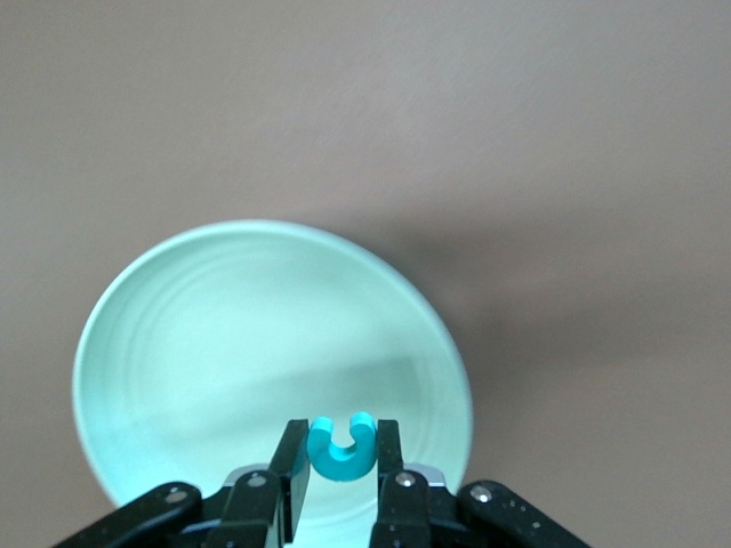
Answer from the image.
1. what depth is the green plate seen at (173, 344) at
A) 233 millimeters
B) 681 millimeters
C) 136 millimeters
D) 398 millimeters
A
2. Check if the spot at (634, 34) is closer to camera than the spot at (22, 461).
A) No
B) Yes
B
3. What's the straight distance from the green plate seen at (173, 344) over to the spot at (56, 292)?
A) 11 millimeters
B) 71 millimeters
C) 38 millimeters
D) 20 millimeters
B
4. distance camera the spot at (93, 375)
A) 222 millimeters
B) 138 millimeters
A
